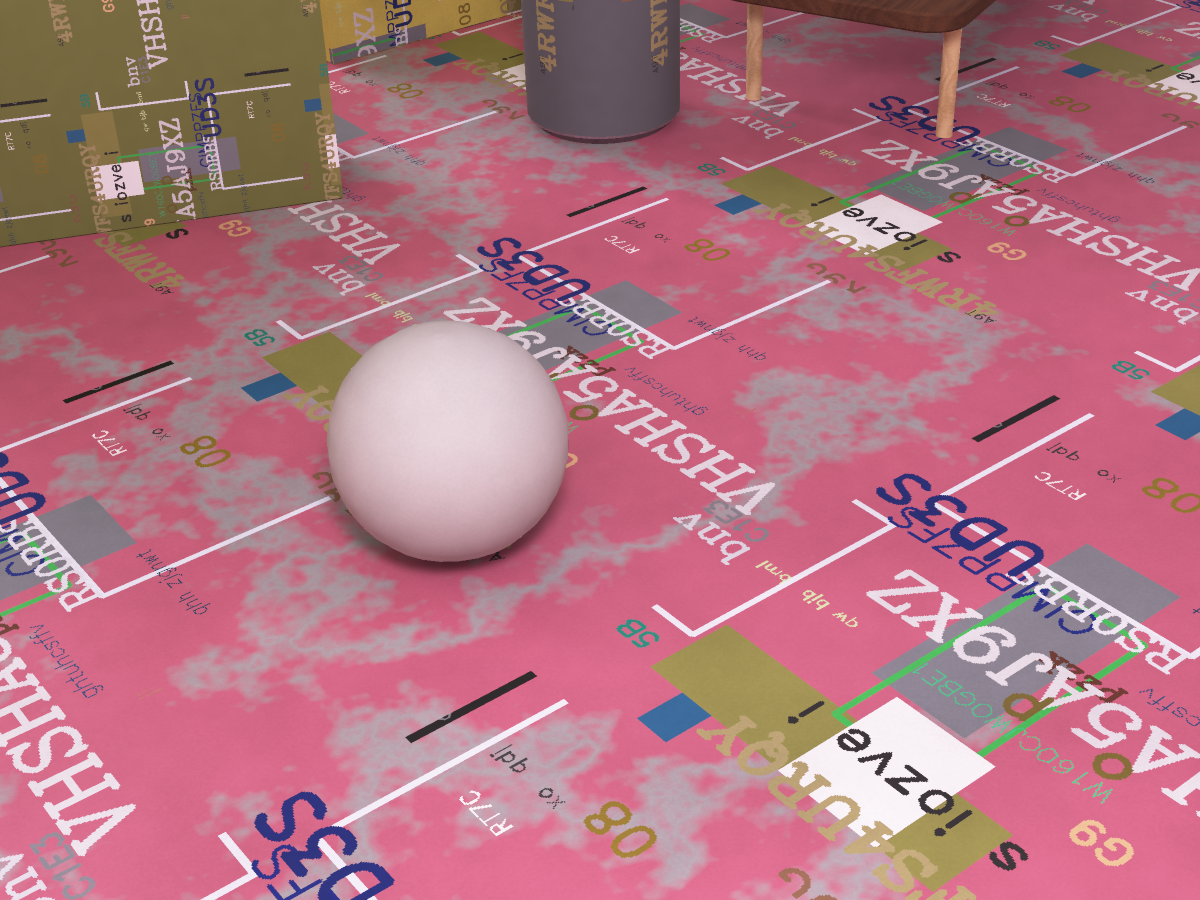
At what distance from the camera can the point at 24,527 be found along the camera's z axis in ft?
1.668

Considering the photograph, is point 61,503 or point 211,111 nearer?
point 61,503

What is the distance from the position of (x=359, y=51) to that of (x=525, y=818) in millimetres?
501

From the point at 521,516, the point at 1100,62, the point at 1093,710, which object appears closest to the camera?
the point at 1093,710

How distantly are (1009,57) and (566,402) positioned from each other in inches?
13.79

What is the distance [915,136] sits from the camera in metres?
0.723

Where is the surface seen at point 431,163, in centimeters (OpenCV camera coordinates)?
(-7.0, -11.8, 71.4)

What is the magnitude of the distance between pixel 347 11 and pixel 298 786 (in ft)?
1.575

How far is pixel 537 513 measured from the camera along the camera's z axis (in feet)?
1.540

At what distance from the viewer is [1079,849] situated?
1.289 ft

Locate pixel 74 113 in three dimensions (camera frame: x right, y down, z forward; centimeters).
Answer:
(-19.5, -12.5, 64.1)

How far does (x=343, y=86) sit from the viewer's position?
2.583 ft

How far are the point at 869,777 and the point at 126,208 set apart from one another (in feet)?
1.287

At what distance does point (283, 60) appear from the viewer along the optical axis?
65.1cm

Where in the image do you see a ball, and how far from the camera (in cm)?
(447, 441), 44.6 cm

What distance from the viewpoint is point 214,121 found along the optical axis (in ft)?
2.155

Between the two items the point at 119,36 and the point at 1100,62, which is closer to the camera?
the point at 119,36

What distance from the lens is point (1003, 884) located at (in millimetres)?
385
